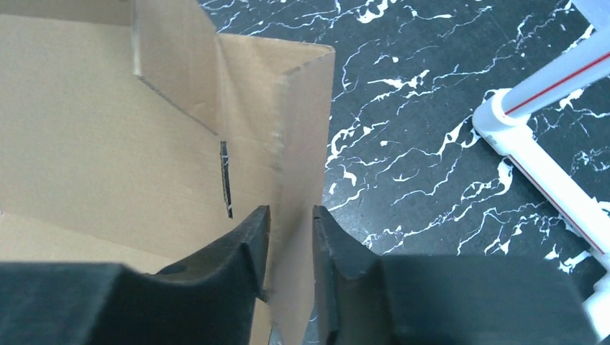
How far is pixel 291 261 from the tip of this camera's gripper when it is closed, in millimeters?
35

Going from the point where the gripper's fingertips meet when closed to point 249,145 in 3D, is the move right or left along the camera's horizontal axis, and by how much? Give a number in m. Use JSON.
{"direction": "left", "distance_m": 0.020}

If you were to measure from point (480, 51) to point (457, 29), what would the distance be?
0.111 ft

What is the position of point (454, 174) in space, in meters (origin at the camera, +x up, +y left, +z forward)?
(0.001, -0.146, 0.304)

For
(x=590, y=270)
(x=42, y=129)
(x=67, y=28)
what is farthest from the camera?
(x=590, y=270)

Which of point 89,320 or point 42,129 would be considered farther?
point 42,129

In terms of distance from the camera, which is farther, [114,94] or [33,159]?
[33,159]

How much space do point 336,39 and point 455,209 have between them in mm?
211

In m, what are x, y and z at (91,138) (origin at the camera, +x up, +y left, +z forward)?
(0.027, 0.156, 0.226)

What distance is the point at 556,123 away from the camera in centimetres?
31.1

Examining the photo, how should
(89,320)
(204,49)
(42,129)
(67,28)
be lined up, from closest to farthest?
(89,320), (204,49), (67,28), (42,129)

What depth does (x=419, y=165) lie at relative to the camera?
0.306 m

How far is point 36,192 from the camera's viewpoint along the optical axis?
27.2 cm

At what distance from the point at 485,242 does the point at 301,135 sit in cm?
23.8

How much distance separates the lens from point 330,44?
32.6 cm

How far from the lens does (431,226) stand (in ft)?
0.975

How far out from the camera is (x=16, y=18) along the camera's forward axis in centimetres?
19.0

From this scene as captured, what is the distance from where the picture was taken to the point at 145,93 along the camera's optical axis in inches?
7.81

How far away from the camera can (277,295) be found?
0.522 feet

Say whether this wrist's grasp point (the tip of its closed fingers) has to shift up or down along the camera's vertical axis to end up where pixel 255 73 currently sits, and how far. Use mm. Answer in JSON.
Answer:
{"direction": "up", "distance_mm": 66}

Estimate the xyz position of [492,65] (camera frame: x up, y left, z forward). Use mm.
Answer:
(114, -194, 320)

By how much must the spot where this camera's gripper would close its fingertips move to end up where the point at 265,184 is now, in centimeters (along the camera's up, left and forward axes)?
(1.3, 1.2, 0.7)

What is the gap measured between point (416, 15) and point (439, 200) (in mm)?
198

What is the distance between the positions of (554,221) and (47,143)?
44.9 cm

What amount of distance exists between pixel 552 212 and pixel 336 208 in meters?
0.208

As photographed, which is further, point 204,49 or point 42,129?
point 42,129

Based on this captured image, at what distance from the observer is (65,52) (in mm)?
196
